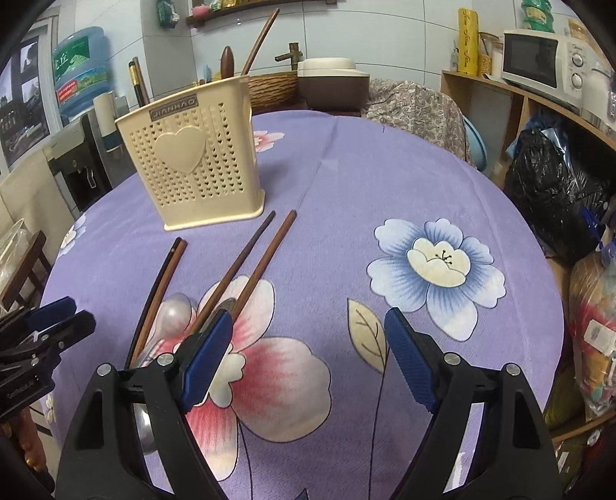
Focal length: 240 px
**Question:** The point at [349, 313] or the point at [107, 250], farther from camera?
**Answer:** the point at [107, 250]

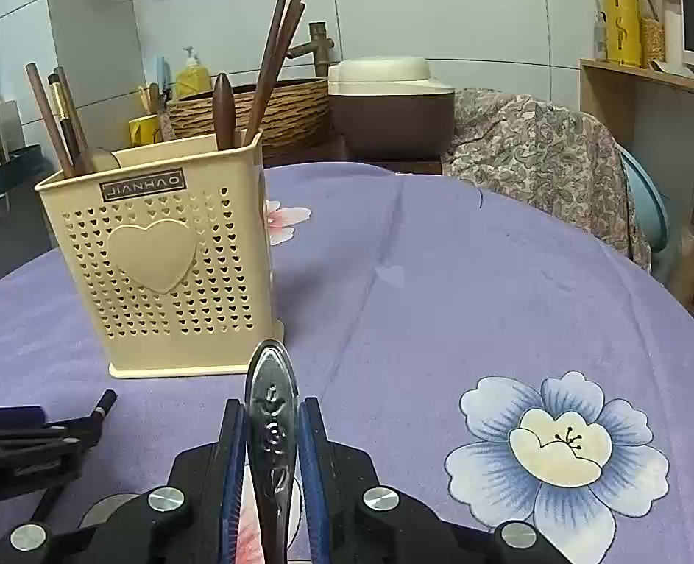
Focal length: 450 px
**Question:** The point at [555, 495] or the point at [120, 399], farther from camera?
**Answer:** the point at [120, 399]

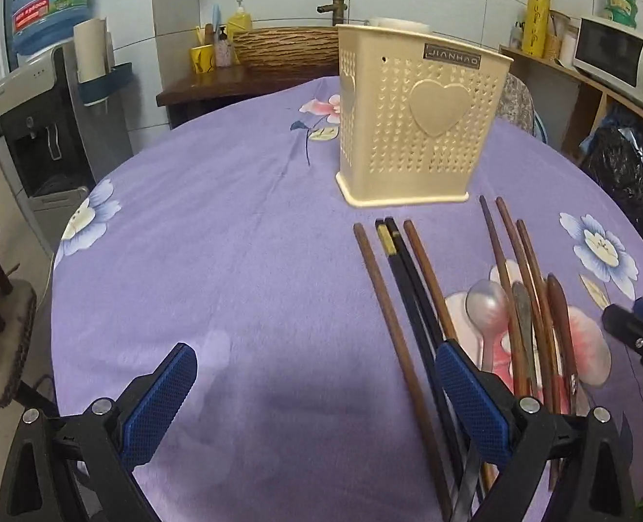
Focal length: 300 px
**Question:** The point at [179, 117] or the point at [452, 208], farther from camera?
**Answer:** the point at [179, 117]

